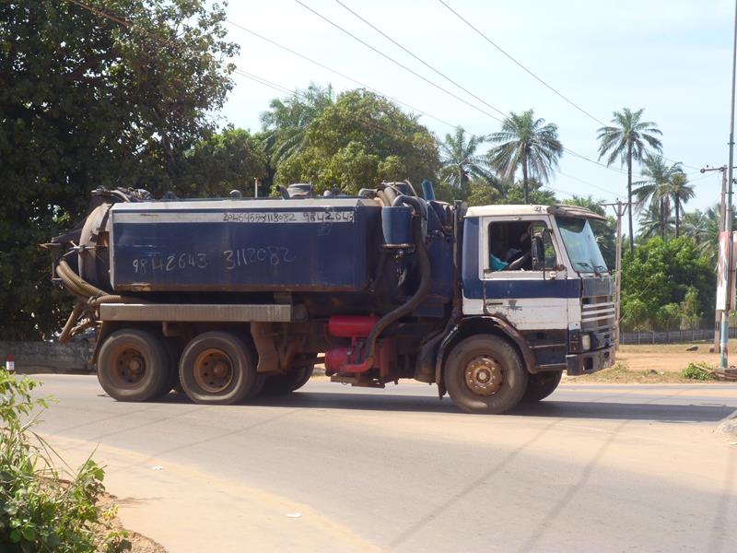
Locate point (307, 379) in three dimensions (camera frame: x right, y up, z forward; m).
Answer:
(-1.08, -1.81, 16.62)

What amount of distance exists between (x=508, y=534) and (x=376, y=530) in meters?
0.99

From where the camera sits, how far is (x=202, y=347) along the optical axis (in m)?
14.5

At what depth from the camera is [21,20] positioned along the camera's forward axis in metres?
25.6

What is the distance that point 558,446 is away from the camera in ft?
34.6

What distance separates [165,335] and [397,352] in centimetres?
372

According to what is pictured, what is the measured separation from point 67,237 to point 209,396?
3833mm

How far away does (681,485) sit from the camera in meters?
8.64

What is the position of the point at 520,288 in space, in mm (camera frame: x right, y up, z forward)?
(2083, -158, 12945)

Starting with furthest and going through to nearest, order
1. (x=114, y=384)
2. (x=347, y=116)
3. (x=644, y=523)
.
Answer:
(x=347, y=116) > (x=114, y=384) > (x=644, y=523)

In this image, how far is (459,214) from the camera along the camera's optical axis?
13.5 meters

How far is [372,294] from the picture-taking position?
13773mm

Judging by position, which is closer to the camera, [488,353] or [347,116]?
[488,353]

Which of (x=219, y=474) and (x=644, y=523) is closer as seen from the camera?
(x=644, y=523)

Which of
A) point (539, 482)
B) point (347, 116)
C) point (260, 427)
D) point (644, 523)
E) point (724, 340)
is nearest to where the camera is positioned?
point (644, 523)

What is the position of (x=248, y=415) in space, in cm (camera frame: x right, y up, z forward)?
(-171, -197, 1338)

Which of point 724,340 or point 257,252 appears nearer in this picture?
point 257,252

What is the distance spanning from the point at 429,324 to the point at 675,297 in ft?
180

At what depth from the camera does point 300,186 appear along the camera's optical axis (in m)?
14.3

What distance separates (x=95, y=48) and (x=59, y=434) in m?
18.2

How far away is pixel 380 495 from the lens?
27.3 feet

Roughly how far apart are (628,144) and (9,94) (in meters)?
60.3

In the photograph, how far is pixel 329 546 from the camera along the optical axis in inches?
264
